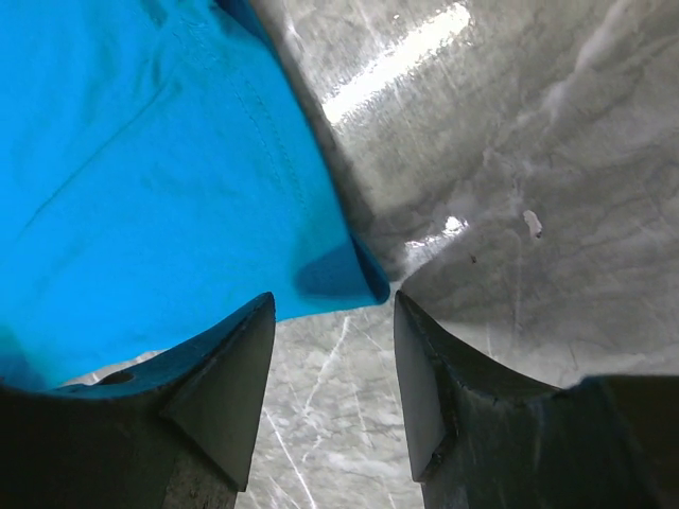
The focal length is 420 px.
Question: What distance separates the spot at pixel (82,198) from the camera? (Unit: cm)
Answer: around 21.1 centimetres

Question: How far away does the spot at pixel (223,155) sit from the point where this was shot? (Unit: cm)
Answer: around 15.3 centimetres

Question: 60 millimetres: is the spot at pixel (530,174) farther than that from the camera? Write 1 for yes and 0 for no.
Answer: 1

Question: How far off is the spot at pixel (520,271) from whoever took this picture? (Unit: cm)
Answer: around 12.0 centimetres

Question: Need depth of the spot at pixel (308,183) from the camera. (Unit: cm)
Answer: around 13.9 centimetres

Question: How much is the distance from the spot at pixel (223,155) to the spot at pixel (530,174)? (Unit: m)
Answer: around 0.105 metres

